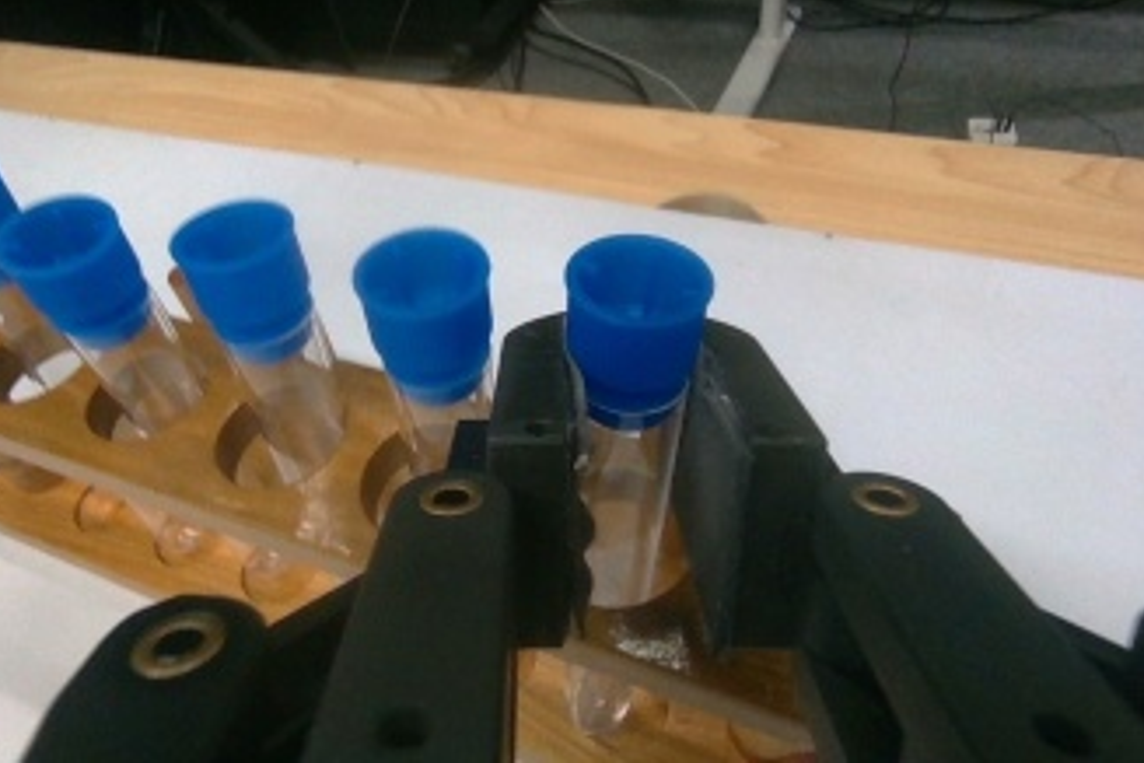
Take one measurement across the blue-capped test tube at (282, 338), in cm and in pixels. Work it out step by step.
True size ~ 4.2 cm
Edges: (220, 209), (335, 449)
Size in pixels = sqrt((335 - 220)**2 + (449 - 209)**2) = 266 px
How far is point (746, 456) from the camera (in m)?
0.074
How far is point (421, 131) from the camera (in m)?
0.389
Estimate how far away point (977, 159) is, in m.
0.319
